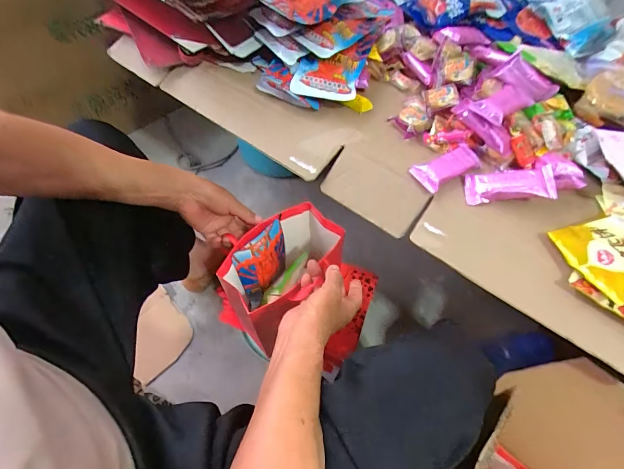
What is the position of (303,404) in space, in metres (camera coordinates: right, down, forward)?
(-0.008, 0.147, 0.299)

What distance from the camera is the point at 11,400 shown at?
18.8 centimetres

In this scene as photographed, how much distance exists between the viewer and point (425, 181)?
45.2cm

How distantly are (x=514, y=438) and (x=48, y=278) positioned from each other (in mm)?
863

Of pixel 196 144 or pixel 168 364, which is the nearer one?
pixel 168 364

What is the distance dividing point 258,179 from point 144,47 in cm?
51.3

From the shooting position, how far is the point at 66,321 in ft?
1.237

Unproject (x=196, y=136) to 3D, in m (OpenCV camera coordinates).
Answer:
(-0.363, -0.308, 1.077)

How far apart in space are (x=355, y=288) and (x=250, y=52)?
42.8 cm

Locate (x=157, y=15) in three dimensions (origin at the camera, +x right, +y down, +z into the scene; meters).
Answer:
(-0.257, -0.365, 0.566)

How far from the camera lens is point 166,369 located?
0.748 meters

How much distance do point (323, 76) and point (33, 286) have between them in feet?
1.540

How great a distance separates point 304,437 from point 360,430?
49 mm

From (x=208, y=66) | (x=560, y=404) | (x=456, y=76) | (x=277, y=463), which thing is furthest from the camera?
(x=560, y=404)

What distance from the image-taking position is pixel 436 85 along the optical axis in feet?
1.692

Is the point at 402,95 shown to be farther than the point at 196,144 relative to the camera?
No

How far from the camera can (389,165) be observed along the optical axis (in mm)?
487

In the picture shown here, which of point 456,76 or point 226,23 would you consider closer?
point 456,76

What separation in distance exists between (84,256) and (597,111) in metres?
0.707

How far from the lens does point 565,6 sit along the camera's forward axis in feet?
1.924

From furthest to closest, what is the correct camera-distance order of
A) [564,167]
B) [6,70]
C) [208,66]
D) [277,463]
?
[6,70] → [208,66] → [564,167] → [277,463]

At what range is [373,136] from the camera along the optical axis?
0.508 metres

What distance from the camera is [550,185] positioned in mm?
427
